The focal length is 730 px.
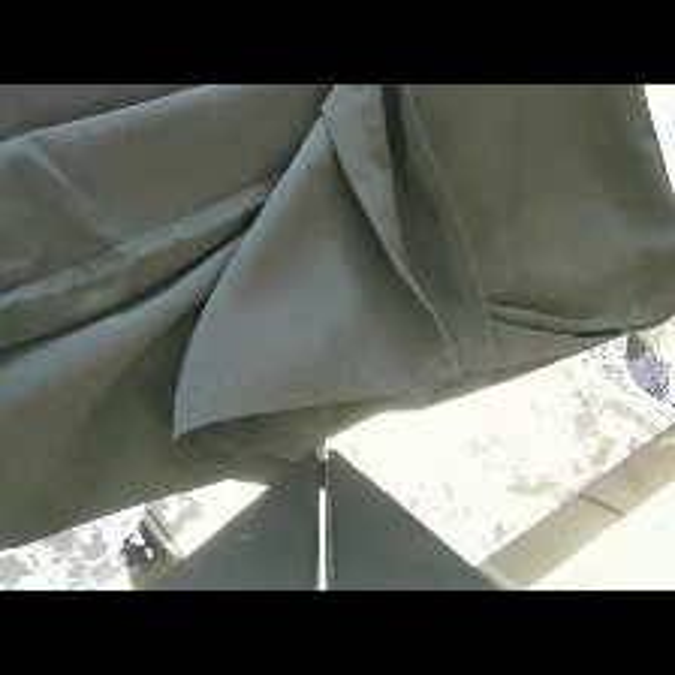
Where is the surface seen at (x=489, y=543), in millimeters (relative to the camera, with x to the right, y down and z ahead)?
(105, 117, 434)

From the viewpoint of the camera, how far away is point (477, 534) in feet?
1.417

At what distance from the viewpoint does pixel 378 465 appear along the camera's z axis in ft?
1.336

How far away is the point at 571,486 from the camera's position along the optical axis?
45.2 cm

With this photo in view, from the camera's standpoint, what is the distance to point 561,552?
17.52 inches

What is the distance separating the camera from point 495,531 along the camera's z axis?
17.14 inches

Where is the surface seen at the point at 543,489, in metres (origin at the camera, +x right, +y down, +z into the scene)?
(0.141, 0.086, 0.446)

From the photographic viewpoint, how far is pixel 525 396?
1.431 ft

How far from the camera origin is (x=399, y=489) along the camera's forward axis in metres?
0.413

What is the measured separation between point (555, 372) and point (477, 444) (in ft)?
0.225

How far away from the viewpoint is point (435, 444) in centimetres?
41.9

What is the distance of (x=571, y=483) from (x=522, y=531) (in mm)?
45

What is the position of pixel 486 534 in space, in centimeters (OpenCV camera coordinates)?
(10.3, 11.1, 43.4)

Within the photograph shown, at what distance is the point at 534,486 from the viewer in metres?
0.444
